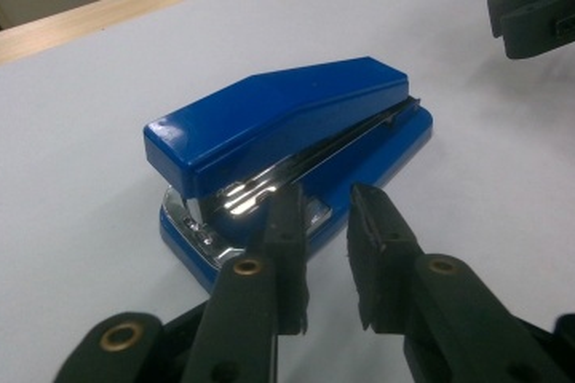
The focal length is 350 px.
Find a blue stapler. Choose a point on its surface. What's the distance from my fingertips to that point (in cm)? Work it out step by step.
Where the fingertips would meet: pixel (322, 214), depth ≈ 11.4 cm
Blue stapler: pixel (321, 126), depth ≈ 11.9 cm
Forward = object depth - fingertip depth = 11.9 - 11.4 = 0.5 cm
Right of the fingertips ≈ 0.0 cm
Down from the fingertips ≈ -3.0 cm
Distance = sqrt(forward^2 + right^2 + down^2) = sqrt(0.5^2 + 0.0^2 + (-3.0)^2) = 3.0 cm
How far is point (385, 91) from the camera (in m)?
0.14
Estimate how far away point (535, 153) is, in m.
0.17
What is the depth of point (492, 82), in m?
0.21
